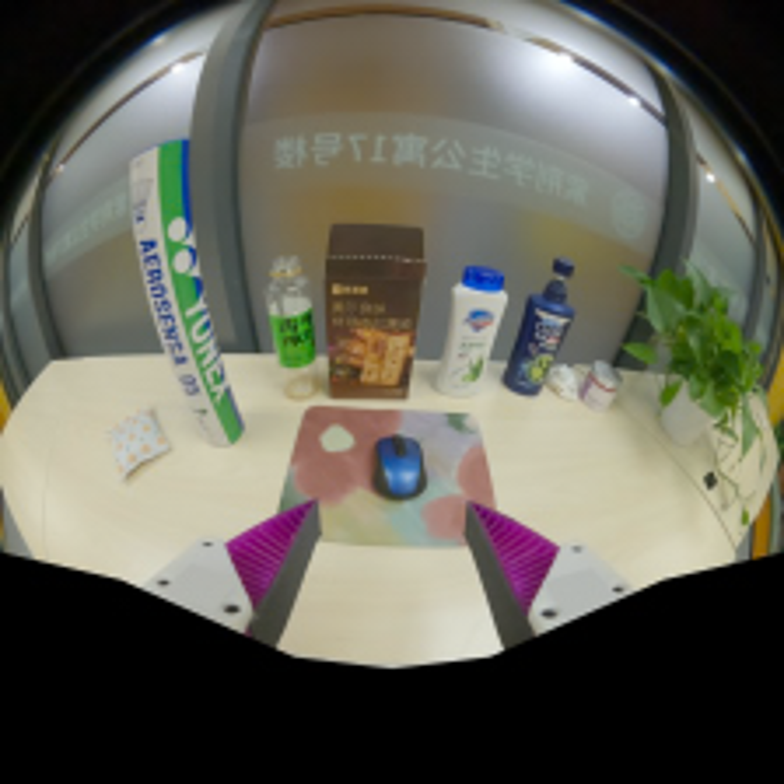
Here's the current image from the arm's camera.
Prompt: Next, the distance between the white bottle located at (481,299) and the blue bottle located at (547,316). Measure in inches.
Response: ~4.5 in

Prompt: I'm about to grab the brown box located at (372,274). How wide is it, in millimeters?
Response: ~113 mm

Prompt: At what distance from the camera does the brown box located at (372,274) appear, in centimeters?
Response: ~33.6 cm

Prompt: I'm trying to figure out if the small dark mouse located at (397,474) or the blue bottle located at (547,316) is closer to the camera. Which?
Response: the small dark mouse

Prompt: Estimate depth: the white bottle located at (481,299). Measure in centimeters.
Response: ~37.3 cm

